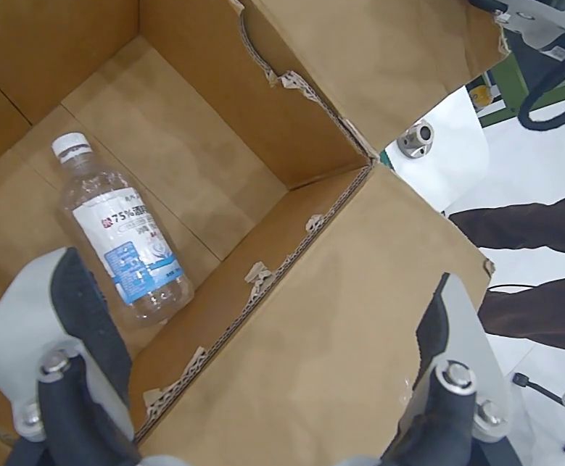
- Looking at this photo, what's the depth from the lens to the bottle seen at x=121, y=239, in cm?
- 27.1 centimeters
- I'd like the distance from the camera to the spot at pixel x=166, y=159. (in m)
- 0.361 meters
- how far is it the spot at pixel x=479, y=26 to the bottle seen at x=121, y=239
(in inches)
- 11.9 inches
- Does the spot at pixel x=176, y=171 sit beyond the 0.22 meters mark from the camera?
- Yep
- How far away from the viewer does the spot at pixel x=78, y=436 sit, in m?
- 0.064 meters
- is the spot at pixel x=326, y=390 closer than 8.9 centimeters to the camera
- Nope
